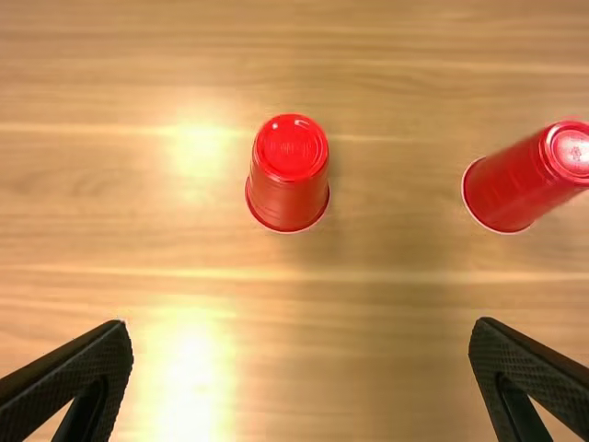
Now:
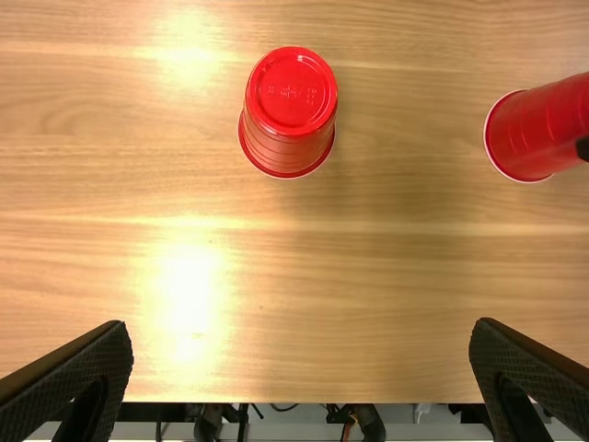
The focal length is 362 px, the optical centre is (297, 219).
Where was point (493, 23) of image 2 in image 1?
[458, 104]
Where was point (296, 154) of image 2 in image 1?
[295, 204]
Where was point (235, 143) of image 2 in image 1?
[242, 203]
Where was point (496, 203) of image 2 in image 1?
[482, 252]
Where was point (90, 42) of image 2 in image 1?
[123, 123]
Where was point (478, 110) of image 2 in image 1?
[454, 173]
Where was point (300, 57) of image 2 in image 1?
[297, 121]
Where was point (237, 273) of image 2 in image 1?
[242, 323]
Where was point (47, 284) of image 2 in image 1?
[57, 335]
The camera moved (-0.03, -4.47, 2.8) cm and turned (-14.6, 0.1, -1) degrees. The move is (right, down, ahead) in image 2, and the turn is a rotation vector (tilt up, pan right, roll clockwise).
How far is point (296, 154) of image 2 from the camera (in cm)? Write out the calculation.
Same point in image 1: (295, 204)
Lens distortion: small
With the camera's turn undone = (295, 204) rotated by (14.6, -0.1, 1) degrees = (295, 108)
Shift in y = 108 - 154 = -46 px
Pixels from centre = 108 - 219 = -111 px
Depth = (focal length * move down - pixels from centre * move ahead) / shift = (362 * (-4.47) - (-111) * 2.8) / (-46) = (-1618.14 - (-310.8)) / (-46) = -1307.34 / (-46) = 28.4 cm
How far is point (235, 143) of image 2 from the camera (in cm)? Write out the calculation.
Same point in image 1: (242, 203)
Lens distortion: small
With the camera's turn undone = (242, 203) rotated by (14.6, -0.1, 1) degrees = (240, 106)
Shift in y = 106 - 143 = -37 px
Pixels from centre = 106 - 219 = -113 px
Depth = (focal length * move down - pixels from centre * move ahead) / shift = (362 * (-4.47) - (-113) * 2.8) / (-37) = (-1618.14 - (-316.4)) / (-37) = -1301.74 / (-37) = 35.2 cm
